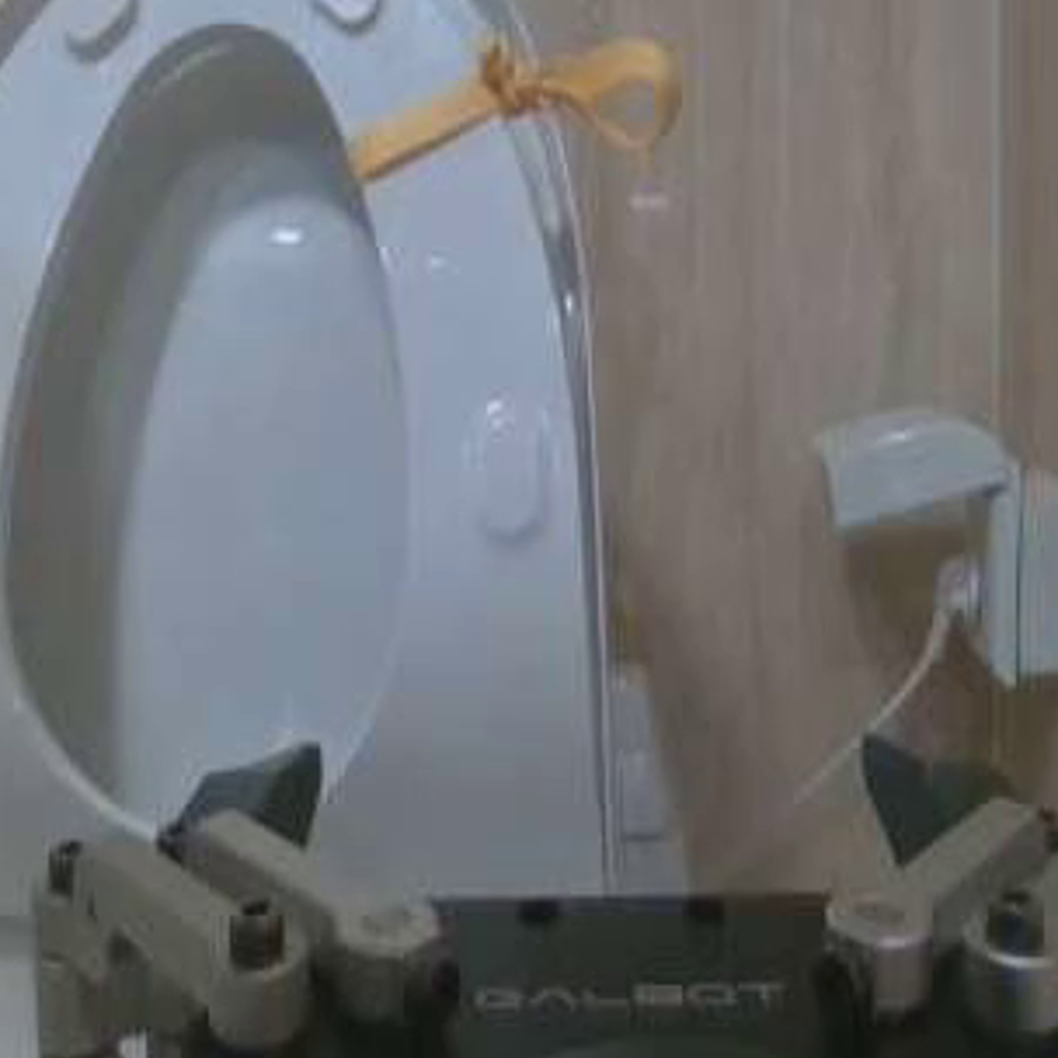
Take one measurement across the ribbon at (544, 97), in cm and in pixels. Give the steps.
Real size ≈ 14.3 cm
Opposite edges: (390, 115), (681, 83)
Size in the image = √((681 - 390)² + (115 - 83)²) = 293 px
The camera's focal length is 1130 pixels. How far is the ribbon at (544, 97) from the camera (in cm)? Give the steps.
Depth = focal length × real size / size in the image = 1130 × 14.3 / 293 = 55.2 cm
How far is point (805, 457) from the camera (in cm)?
86.1
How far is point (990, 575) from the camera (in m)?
0.731
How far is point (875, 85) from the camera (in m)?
0.849
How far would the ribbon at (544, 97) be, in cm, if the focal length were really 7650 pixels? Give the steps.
Depth = focal length × real size / size in the image = 7650 × 14.3 / 293 = 373.4 cm
